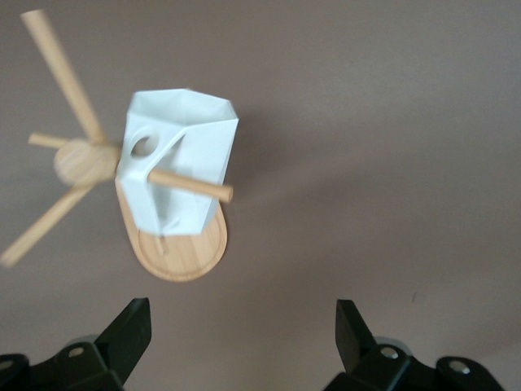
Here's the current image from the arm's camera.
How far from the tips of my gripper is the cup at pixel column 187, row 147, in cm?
roughly 11.7 cm
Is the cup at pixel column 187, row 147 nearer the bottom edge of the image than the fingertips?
no
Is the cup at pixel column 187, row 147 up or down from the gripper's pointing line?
up
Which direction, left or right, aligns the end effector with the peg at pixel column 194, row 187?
left
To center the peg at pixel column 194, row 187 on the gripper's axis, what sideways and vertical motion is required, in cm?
left: 3.2 cm, then up: 6.6 cm
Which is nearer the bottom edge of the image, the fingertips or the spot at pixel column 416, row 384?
the spot at pixel column 416, row 384
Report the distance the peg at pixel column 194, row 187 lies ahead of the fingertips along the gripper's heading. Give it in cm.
roughly 3.6 cm
